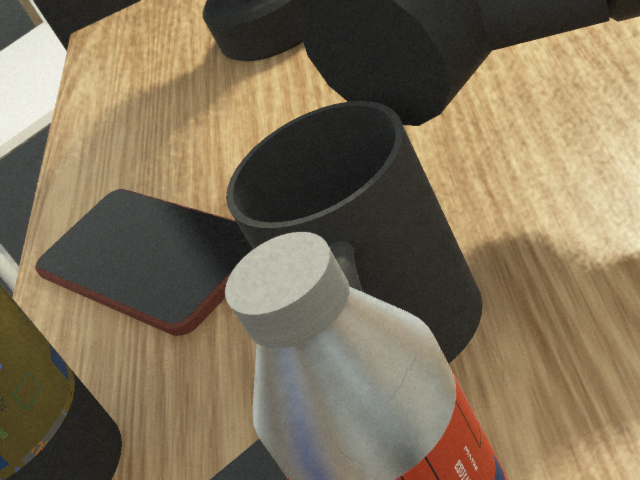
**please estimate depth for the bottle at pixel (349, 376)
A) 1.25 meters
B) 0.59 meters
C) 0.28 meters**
C) 0.28 meters

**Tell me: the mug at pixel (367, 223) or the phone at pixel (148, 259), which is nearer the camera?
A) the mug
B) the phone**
A) the mug

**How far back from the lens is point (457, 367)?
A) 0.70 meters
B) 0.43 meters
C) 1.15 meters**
B) 0.43 meters

